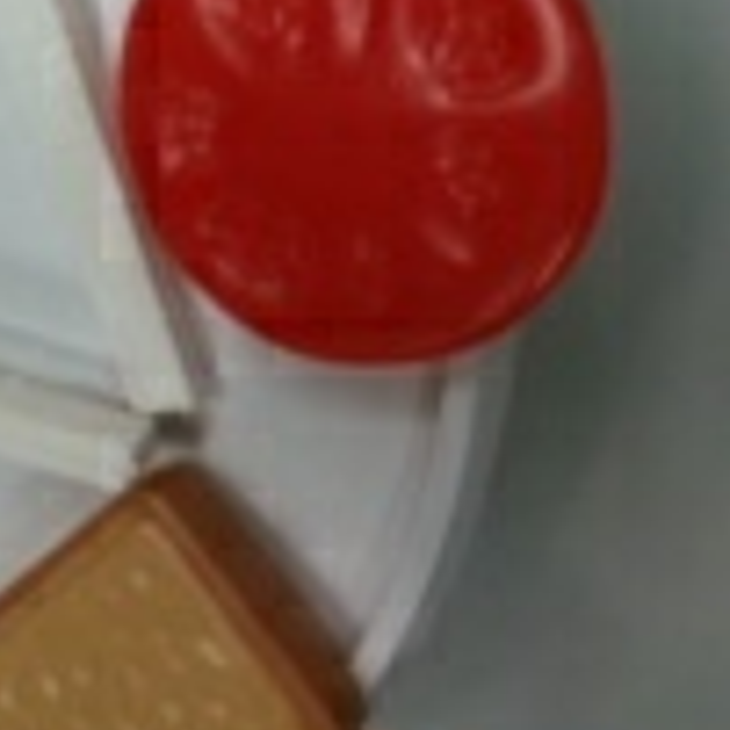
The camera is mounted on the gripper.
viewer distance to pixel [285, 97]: 14.6 cm
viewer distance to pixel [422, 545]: 16.7 cm
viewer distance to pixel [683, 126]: 23.9 cm
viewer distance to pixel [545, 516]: 26.4 cm
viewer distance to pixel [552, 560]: 26.5 cm
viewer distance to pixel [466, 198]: 14.0 cm
